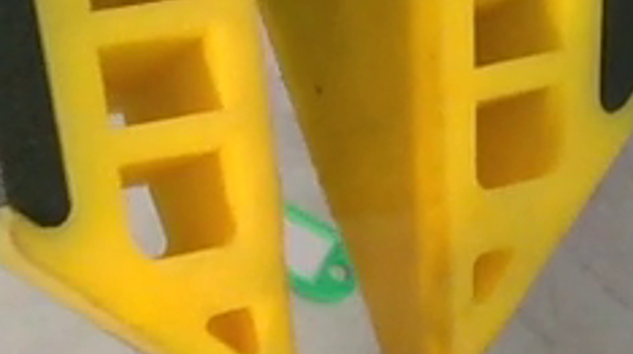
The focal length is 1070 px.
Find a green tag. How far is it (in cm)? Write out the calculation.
Location: (315, 266)
Edge pixels: (320, 217), (320, 304)
Size in the image = 304 - 217 = 87 px
Actual size ≈ 2.5 cm
Depth = focal length × actual size / size in the image = 1070 × 2.5 / 87 = 30.7 cm
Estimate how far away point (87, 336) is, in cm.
28.2
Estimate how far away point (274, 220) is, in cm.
10.2
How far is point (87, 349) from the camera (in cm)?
28.0
